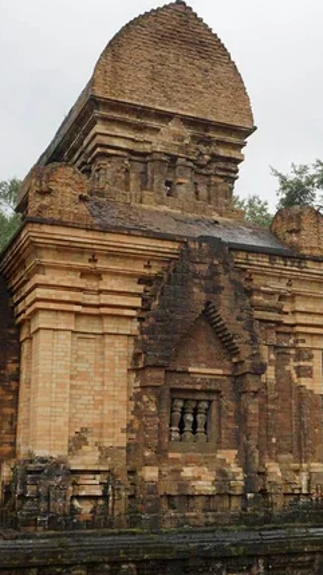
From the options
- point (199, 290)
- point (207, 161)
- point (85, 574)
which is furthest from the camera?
point (207, 161)

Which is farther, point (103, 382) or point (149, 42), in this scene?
point (149, 42)

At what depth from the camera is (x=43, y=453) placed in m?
9.52

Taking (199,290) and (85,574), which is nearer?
(85,574)

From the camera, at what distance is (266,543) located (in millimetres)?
9898

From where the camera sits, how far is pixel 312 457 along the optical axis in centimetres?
1118

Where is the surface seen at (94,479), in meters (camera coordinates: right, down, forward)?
(-0.88, 2.51, 9.70)

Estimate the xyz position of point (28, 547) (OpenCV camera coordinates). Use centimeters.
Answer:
(-157, 307, 876)

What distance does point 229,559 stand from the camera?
9.70 meters

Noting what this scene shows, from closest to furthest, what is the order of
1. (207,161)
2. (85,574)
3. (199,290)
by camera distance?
(85,574) < (199,290) < (207,161)

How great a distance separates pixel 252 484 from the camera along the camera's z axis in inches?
413

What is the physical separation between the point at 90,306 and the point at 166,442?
7.15 ft

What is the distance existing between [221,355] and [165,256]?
1695 mm

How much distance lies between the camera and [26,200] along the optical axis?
1364 cm

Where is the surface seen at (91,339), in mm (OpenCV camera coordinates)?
(-965, 725, 10301)

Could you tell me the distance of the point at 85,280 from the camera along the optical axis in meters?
10.3

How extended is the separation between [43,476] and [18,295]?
292 centimetres

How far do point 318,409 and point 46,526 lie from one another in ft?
15.1

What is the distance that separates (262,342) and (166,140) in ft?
12.8

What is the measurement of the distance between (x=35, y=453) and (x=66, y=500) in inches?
28.0

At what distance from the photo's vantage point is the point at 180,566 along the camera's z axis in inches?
372

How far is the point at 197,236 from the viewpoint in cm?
1110

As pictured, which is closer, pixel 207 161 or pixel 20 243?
pixel 20 243
